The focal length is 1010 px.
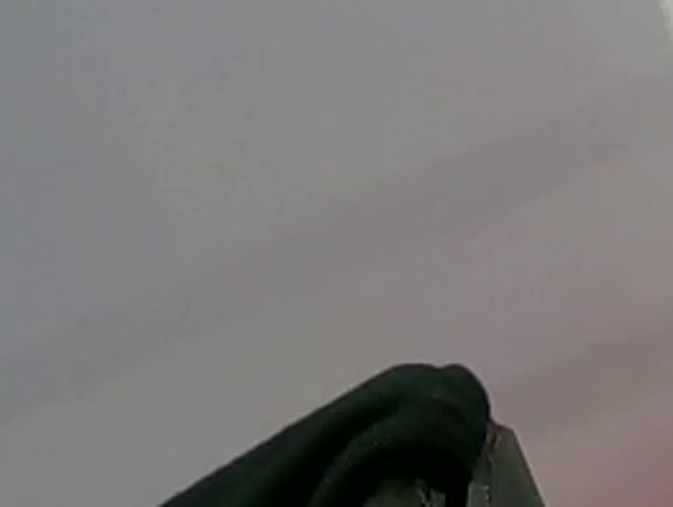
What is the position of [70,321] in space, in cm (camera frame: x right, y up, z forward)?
(-19.3, -5.2, 78.1)

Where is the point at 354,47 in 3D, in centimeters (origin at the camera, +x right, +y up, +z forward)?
(1.5, 14.4, 72.9)

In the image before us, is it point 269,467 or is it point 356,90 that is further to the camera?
point 356,90

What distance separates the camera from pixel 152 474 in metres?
0.82

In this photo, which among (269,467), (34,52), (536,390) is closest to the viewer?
(269,467)

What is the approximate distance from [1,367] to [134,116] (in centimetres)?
21.6

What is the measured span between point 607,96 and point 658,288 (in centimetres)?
16.2

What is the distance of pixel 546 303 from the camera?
0.79m

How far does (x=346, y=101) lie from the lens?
29.09 inches

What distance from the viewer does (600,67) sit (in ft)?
2.41

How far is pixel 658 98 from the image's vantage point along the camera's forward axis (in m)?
0.74

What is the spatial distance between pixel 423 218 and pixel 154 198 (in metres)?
0.20

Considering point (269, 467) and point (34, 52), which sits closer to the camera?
point (269, 467)

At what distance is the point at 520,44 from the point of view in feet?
2.39

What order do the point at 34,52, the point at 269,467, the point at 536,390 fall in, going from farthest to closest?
the point at 536,390, the point at 34,52, the point at 269,467

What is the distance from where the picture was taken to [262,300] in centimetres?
78.1

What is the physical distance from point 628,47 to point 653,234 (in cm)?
14.7

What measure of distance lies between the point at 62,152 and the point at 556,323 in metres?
0.39

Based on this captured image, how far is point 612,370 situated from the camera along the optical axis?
2.634ft

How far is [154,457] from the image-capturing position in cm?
81.4

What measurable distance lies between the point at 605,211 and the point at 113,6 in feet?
1.25

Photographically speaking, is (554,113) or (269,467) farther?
(554,113)

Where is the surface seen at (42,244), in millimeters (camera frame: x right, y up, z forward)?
(-207, 5, 764)
